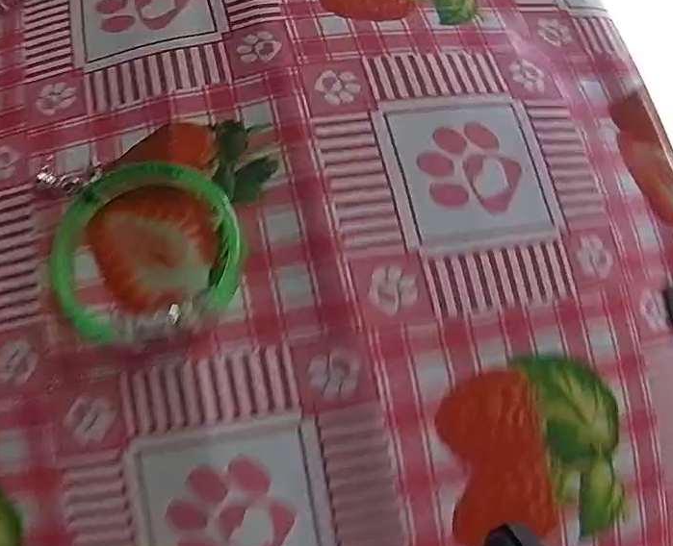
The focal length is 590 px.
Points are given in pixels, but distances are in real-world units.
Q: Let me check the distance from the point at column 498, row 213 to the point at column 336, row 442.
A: approx. 11.8 cm
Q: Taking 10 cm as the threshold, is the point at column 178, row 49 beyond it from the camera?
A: yes
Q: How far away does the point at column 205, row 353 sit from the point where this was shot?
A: approx. 22.1 cm
